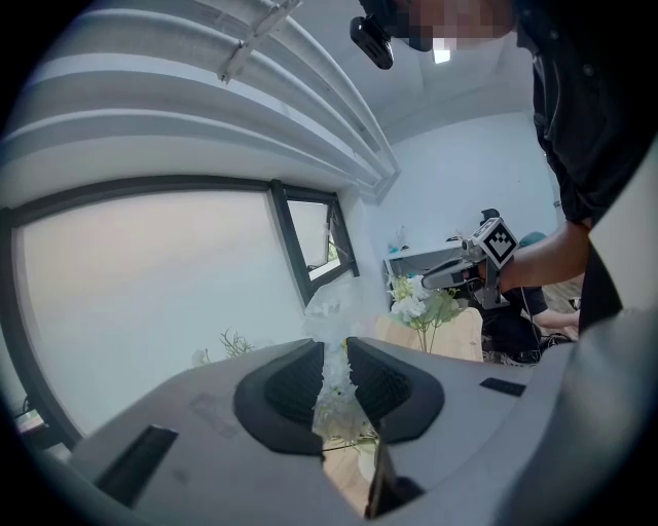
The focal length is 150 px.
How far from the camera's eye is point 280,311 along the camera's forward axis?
3.420 feet

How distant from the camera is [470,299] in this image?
0.757ft

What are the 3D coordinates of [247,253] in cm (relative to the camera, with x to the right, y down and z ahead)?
(-52.6, -6.0, 90.5)

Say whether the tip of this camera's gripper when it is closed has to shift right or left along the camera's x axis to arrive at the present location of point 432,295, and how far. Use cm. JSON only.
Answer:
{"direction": "right", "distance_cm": 18.8}

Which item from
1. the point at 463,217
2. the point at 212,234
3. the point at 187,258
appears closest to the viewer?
the point at 187,258

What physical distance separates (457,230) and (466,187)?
2.268 ft

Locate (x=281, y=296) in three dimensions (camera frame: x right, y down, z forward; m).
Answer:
(-0.358, 0.242, 1.073)

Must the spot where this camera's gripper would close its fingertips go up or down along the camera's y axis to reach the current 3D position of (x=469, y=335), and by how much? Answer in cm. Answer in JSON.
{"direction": "down", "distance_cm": 22.0}

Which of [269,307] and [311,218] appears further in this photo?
[311,218]

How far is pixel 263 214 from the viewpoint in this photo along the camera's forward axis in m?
1.038

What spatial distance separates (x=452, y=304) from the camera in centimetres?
25.3

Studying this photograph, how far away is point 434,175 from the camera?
1961mm

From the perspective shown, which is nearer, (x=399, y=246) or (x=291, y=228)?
(x=291, y=228)

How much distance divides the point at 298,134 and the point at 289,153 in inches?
7.75

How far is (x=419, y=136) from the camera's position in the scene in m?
1.885

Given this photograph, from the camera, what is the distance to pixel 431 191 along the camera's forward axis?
2048 millimetres

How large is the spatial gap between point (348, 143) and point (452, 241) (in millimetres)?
2075

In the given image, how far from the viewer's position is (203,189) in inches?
26.77

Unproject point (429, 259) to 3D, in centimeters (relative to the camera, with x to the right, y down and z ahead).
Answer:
(158.3, -5.5, 226.5)

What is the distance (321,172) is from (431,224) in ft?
6.442

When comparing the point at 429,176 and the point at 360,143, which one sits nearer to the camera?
the point at 360,143

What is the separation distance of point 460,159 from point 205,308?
3.370 metres

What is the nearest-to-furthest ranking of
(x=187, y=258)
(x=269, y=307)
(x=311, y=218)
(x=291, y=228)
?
(x=187, y=258)
(x=269, y=307)
(x=291, y=228)
(x=311, y=218)

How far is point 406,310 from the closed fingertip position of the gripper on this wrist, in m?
0.219

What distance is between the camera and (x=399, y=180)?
223.7cm

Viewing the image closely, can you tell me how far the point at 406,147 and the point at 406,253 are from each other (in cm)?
175.4

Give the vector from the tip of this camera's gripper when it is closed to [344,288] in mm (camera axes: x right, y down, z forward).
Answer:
(72, 94, 777)
